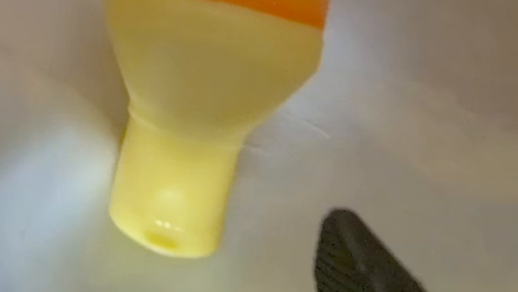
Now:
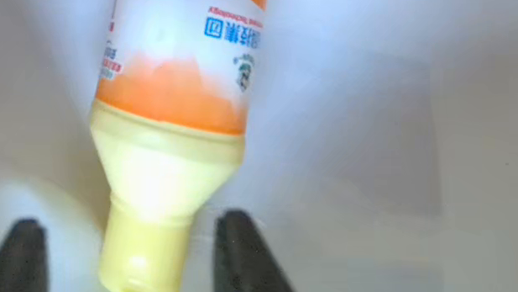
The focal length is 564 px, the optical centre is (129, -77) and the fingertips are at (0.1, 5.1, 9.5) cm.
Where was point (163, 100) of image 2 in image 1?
out of view
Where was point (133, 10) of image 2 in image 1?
out of view
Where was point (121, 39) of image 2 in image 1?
out of view
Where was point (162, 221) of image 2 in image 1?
[205, 143]
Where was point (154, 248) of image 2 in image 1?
[193, 179]
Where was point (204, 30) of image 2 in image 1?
out of view
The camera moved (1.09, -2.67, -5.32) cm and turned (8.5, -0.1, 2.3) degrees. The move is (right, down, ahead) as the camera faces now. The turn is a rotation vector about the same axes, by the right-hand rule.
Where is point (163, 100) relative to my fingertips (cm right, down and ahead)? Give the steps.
Same point in image 1: out of view, so can't triangulate
Estimated depth ≈ 16.9 cm
Right of the camera ≈ 1.0 cm
Down from the camera ≈ 4.9 cm
From the fingertips = (right, down, depth) − fingertips = (1.0, 4.9, 16.9) − (0.1, 5.1, 9.5) = (0.9, -0.2, 7.4) cm
Between the fingers? no
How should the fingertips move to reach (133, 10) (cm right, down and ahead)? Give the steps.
Same point in image 1: out of view, so can't triangulate
Estimated depth ≈ 18.1 cm
Right of the camera ≈ 0.1 cm
Down from the camera ≈ 2.6 cm
From the fingertips = (right, down, depth) − fingertips = (0.1, 2.6, 18.1) − (0.1, 5.1, 9.5) = (0.0, -2.5, 8.6) cm
Between the fingers? no
